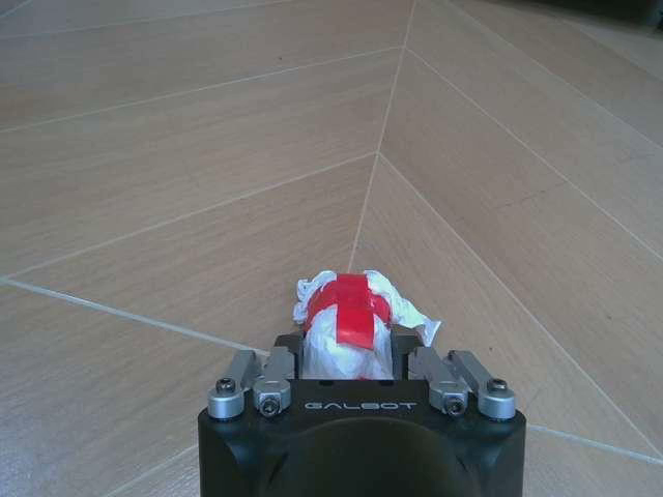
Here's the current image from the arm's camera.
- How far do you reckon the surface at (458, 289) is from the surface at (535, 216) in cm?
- 11.0 cm
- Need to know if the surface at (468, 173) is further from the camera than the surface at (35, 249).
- yes
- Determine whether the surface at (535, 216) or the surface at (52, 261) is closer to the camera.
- the surface at (52, 261)
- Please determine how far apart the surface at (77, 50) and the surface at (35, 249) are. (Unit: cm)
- 23.8 cm
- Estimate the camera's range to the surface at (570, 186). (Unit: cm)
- 35.9 cm
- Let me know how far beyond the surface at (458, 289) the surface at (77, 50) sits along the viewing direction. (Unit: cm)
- 10.7 cm
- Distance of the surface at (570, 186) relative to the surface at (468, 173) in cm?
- 9.5 cm
